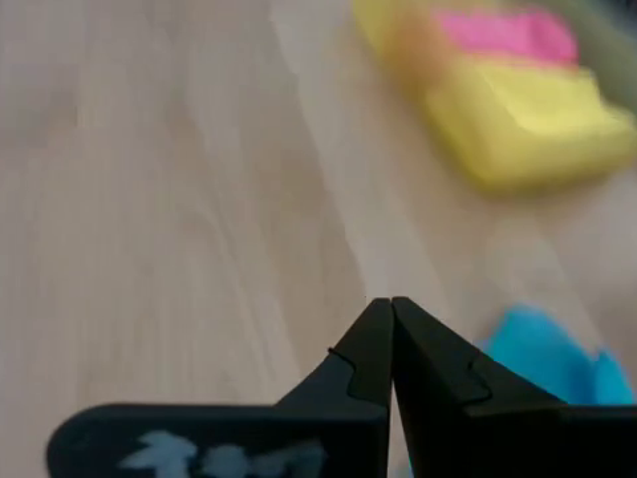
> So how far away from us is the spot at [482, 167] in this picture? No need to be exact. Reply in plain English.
Maybe 28 cm.
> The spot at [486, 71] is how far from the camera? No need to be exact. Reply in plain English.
Maybe 31 cm.
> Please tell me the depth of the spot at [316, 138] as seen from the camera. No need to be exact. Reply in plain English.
30 cm, roughly.
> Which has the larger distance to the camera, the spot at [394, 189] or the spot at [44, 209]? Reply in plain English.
It's the spot at [394, 189].
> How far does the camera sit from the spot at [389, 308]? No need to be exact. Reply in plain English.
10 cm.
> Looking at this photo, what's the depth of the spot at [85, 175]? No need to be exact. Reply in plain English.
It's roughly 24 cm from the lens.
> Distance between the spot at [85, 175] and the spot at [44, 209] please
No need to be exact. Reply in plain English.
It comes to 3 cm.
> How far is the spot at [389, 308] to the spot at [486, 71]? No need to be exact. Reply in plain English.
Looks like 27 cm.
